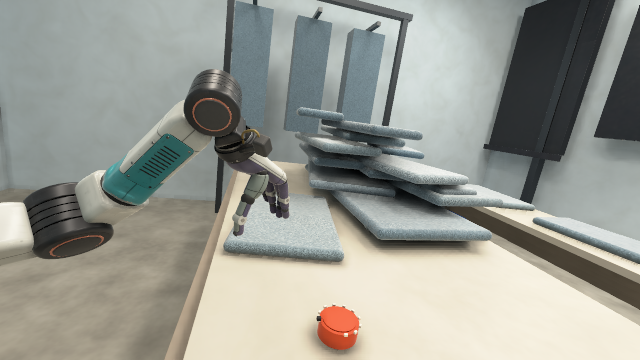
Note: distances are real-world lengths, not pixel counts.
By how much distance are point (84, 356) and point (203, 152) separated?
2666 mm

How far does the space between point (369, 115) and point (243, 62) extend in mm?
1459

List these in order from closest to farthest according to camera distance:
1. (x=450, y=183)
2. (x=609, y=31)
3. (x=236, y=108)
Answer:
(x=236, y=108), (x=450, y=183), (x=609, y=31)

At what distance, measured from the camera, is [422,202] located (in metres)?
1.585

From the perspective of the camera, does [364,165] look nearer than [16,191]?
Yes

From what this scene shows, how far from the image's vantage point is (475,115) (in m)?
4.488

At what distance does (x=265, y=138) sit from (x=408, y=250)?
990 millimetres

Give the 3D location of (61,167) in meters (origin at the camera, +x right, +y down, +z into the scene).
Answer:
(-3.172, -0.153, 3.417)

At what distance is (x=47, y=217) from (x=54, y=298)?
1.989 meters

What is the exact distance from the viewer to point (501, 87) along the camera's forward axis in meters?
4.467

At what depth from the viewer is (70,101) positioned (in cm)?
327.5

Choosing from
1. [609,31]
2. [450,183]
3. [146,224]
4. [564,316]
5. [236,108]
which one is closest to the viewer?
[236,108]

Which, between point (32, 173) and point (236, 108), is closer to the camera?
point (236, 108)

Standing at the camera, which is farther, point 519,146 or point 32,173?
point 519,146

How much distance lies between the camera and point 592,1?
3239 millimetres

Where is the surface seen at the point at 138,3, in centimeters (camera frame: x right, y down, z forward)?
(-207.9, -202.2, 319.0)

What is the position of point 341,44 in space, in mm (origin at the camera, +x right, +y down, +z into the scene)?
(292, -1838, 3778)

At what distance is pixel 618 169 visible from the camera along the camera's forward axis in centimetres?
306.1

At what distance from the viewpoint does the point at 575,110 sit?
3348 millimetres

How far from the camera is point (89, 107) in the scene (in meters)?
3.330

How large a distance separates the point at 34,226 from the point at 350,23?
406.3 cm

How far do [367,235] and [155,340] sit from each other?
1344 millimetres

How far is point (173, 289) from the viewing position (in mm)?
1997
